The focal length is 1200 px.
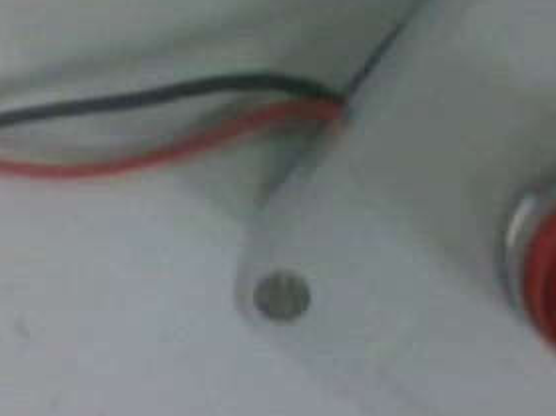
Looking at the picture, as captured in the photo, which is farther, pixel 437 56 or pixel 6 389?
pixel 6 389

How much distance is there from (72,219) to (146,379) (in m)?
0.034

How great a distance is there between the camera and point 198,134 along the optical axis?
0.746ft

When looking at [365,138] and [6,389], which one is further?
[6,389]

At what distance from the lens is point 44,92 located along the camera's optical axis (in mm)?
226

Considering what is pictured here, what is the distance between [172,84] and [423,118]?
0.258 ft

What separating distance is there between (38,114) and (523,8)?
0.105 metres

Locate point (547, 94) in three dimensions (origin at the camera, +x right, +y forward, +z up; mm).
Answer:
(35, 157, 15)

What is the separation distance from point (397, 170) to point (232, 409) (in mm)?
91

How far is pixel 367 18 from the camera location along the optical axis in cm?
22.3

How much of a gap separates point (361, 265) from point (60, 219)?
87mm

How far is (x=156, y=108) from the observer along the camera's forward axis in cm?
22.7

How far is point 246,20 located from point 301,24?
1.0 centimetres

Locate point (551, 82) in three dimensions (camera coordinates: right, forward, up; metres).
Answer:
(0.035, 0.156, 0.016)

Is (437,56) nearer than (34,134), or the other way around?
(437,56)

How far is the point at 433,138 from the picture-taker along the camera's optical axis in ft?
0.520

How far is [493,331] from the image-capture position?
162 mm

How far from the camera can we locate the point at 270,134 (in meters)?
0.227

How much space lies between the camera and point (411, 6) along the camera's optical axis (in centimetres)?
22.2

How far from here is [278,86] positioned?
0.733ft

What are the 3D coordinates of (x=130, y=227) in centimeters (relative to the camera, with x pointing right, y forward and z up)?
(-2.8, 23.0, -0.4)
